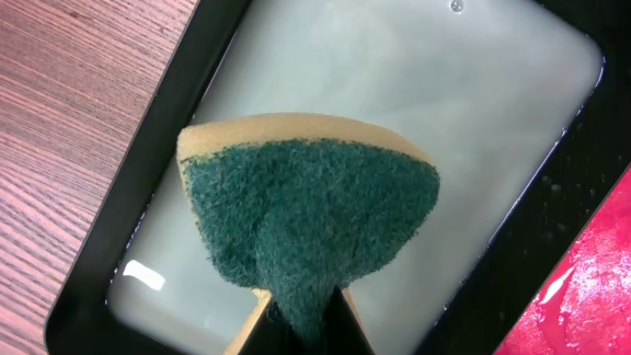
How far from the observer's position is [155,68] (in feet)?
0.587

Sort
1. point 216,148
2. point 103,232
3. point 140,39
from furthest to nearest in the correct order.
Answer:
point 140,39
point 103,232
point 216,148

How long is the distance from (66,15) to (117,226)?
10.8 centimetres

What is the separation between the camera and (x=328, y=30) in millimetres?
176

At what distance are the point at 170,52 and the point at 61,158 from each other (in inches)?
3.21

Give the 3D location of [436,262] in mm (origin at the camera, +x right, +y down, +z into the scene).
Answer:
(67, 47, 197)

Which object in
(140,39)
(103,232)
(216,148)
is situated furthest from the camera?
(140,39)

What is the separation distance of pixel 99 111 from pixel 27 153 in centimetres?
4.6

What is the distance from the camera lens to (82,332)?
17.5 cm

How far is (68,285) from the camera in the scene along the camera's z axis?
0.505 feet

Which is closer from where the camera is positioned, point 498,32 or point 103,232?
point 103,232

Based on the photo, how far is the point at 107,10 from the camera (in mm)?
174

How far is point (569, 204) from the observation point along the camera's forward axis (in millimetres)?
166

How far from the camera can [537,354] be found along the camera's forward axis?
210 mm

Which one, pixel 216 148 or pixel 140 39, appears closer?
pixel 216 148

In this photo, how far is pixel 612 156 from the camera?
6.22 inches

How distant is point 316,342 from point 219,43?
14.3 centimetres

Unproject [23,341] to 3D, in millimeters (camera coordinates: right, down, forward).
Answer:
(-170, 95, 201)

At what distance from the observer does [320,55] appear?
0.585ft

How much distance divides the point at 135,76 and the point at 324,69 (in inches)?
3.80

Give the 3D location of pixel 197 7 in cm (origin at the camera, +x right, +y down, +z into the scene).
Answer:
(-4.5, -6.5, 13.4)

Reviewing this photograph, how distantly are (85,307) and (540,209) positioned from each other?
23.6cm

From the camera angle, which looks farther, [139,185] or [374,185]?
[139,185]
